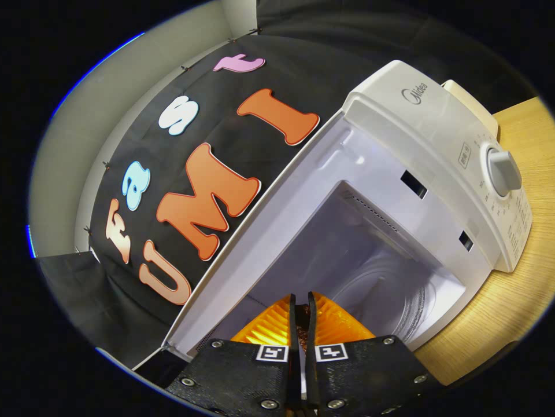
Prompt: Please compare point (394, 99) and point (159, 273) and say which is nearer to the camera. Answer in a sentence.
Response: Of point (394, 99) and point (159, 273), the camera is closer to point (394, 99).

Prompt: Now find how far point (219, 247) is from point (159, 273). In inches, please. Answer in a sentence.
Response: Measured in 3D, the distance from point (159, 273) to point (219, 247) is 14.8 inches.

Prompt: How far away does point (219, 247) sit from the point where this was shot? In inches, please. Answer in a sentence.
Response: The camera is separated from point (219, 247) by 23.5 inches.

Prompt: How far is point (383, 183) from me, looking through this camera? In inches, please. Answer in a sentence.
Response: The camera sees point (383, 183) at a depth of 3.7 inches.

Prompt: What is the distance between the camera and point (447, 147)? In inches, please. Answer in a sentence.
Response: Point (447, 147) appears at a camera distance of 2.4 inches.

